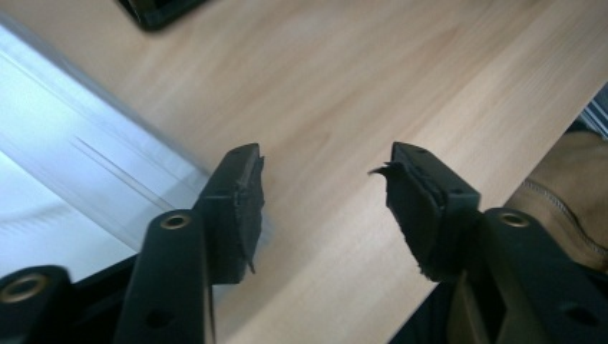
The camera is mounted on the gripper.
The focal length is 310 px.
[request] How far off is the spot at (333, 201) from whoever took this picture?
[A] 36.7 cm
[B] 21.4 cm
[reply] [B] 21.4 cm
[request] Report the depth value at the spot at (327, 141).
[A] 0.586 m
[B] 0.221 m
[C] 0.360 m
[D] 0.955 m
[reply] [B] 0.221 m
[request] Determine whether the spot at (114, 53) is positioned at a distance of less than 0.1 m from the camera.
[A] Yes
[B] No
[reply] [B] No
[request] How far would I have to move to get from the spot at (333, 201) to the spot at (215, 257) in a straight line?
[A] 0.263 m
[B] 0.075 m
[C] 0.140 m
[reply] [C] 0.140 m
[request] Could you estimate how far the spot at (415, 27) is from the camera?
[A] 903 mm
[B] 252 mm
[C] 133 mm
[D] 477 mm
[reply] [B] 252 mm
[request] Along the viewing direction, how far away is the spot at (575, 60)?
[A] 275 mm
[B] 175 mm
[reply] [A] 275 mm
